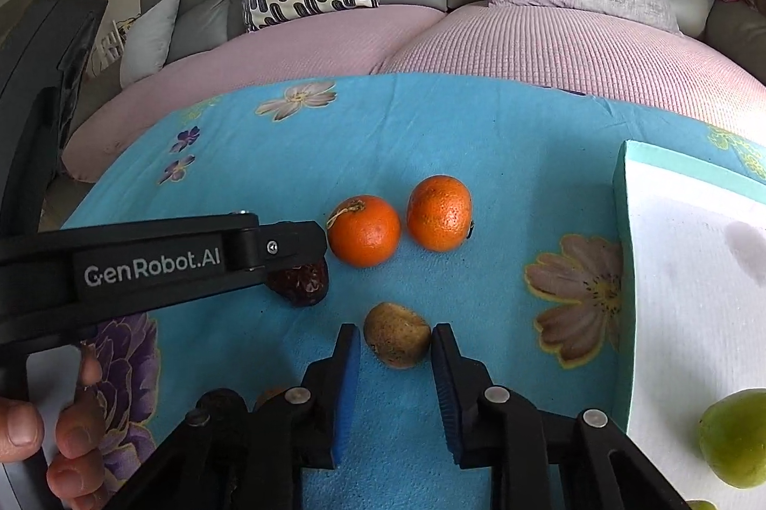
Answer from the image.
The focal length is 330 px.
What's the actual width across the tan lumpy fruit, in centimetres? Best guess: 2.6 centimetres.
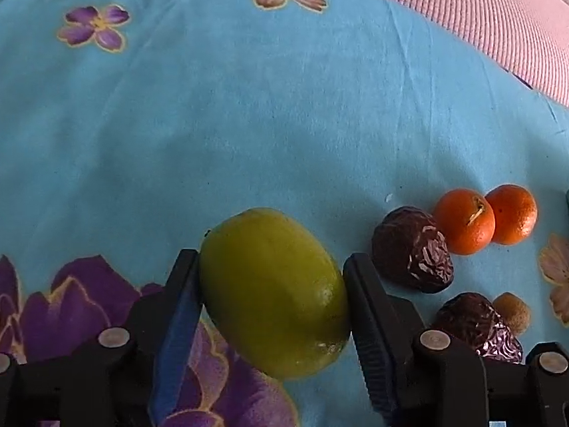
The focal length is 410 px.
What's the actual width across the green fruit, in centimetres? Best guess: 3.6 centimetres.
